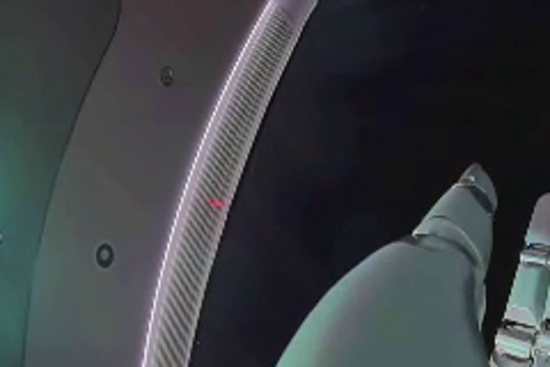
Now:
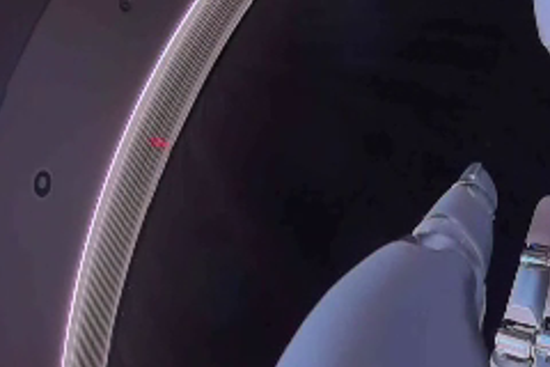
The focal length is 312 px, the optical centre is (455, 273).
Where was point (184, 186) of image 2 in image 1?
[243, 244]
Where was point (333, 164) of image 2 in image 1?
[391, 205]
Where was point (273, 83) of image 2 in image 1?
[321, 133]
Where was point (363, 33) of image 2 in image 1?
[403, 69]
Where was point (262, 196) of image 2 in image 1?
[322, 246]
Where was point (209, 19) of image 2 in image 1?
[249, 79]
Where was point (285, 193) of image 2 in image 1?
[345, 241]
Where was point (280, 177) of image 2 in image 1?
[339, 225]
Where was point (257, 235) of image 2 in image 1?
[322, 285]
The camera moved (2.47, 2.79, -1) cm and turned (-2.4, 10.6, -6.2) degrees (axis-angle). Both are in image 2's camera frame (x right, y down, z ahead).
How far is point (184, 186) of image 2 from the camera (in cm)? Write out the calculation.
Match in image 1: (243, 244)
Lens distortion: too large to triangulate
Estimated depth ≈ 78.7 cm
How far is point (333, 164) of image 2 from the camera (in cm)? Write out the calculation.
Match in image 1: (391, 205)
Lens distortion: too large to triangulate
Estimated depth ≈ 71.0 cm
